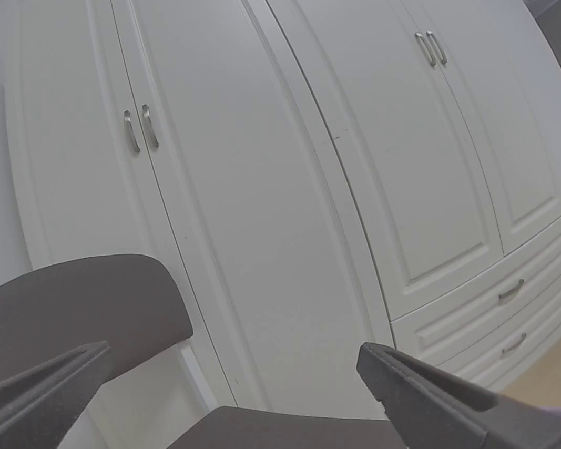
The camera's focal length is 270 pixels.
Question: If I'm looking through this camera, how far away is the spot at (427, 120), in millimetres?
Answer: 635 millimetres

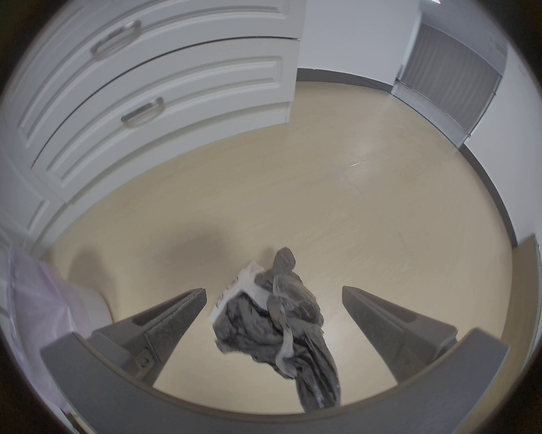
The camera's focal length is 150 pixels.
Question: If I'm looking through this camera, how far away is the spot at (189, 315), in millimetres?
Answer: 68 millimetres

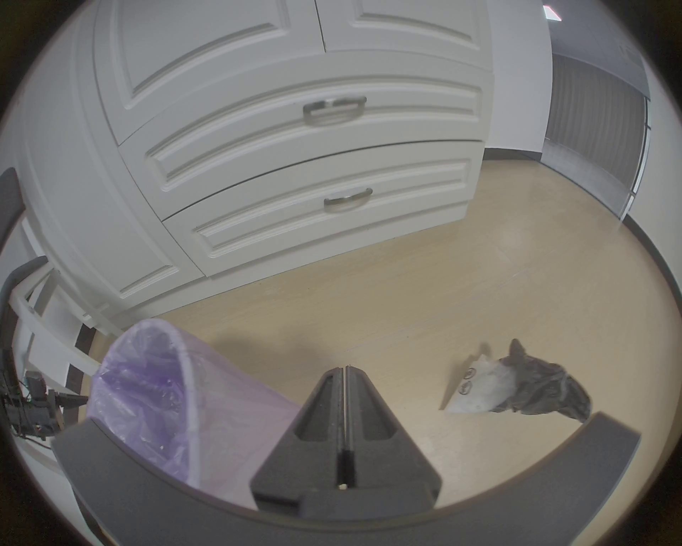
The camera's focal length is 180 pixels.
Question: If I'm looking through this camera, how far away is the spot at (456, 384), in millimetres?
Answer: 255 millimetres

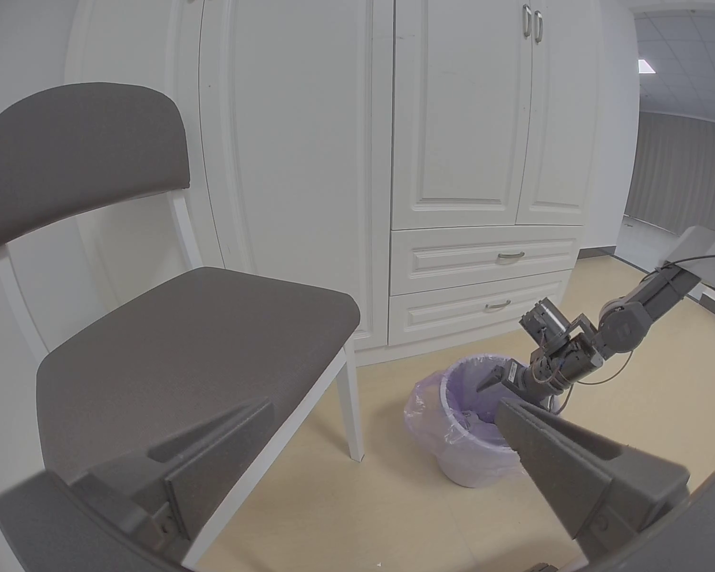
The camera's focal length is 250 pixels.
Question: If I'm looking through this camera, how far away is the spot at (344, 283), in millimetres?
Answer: 627 millimetres

